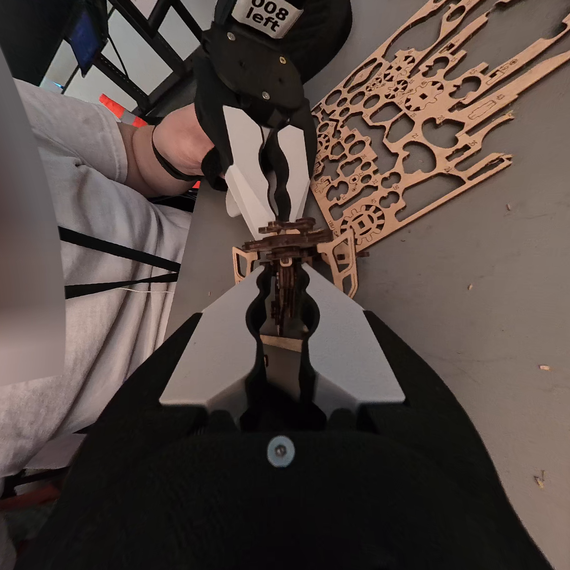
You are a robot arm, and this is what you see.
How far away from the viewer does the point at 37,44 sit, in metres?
~1.29 m

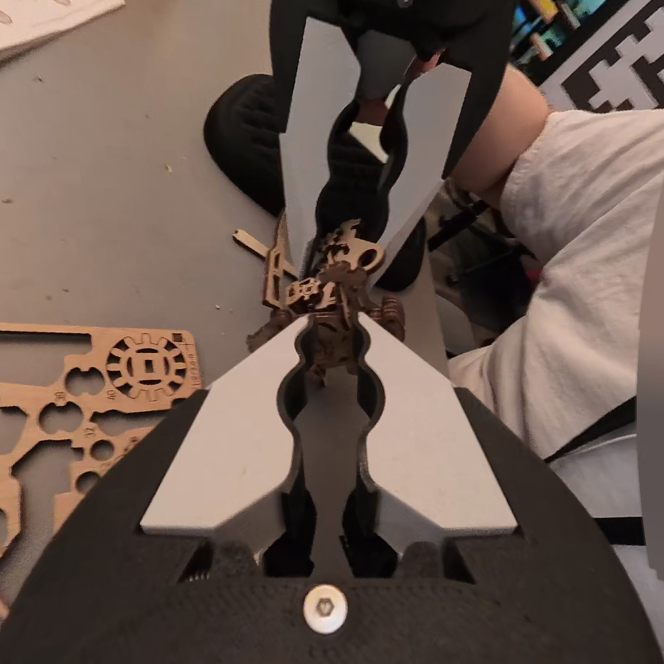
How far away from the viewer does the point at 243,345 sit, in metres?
~0.19 m

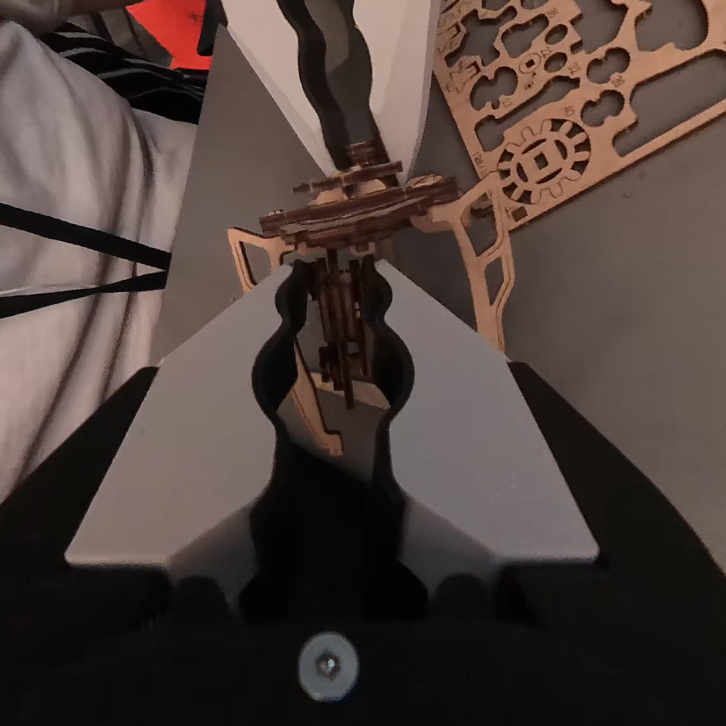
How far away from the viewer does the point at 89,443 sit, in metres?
~0.08 m

